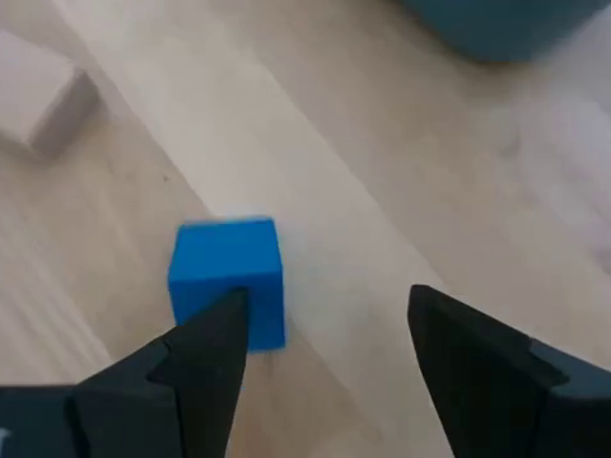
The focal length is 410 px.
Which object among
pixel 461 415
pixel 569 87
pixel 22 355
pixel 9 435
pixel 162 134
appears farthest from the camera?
pixel 569 87

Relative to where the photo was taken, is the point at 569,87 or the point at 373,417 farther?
the point at 569,87

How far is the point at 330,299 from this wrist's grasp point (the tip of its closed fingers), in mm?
19

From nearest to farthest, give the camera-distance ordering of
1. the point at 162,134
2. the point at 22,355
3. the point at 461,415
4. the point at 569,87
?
the point at 461,415
the point at 22,355
the point at 162,134
the point at 569,87

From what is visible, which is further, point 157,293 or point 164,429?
point 157,293

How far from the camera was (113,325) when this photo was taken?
11.8 centimetres

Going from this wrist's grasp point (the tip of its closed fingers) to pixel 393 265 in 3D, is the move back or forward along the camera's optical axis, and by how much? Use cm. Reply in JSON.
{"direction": "forward", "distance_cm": 2.4}

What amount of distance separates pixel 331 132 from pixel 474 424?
9.9 cm

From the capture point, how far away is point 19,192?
124 mm

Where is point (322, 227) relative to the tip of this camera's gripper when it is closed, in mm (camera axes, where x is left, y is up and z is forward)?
(1, 20, 24)

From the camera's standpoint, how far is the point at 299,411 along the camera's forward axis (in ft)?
0.388

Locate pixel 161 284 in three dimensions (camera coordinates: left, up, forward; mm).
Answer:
(44, -17, 123)

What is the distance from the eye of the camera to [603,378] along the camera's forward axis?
62mm

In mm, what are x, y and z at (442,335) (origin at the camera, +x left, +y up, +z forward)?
(-29, -22, 87)

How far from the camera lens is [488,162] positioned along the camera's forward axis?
0.148 meters

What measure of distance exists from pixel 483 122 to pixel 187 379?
137mm

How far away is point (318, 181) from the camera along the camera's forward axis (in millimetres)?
138

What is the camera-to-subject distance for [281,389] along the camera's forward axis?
119 millimetres

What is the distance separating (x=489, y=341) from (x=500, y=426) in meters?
0.014

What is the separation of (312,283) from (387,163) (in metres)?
0.049

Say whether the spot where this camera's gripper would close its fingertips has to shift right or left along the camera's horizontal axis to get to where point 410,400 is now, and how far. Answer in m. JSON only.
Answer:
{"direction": "right", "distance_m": 0.025}

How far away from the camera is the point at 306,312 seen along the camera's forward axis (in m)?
0.126

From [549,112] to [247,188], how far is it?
11.6 cm

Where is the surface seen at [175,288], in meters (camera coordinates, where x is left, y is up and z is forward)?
(0.034, -0.015, 0.105)

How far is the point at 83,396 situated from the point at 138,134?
0.115 m

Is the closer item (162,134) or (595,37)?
(162,134)

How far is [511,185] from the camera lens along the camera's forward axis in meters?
0.146
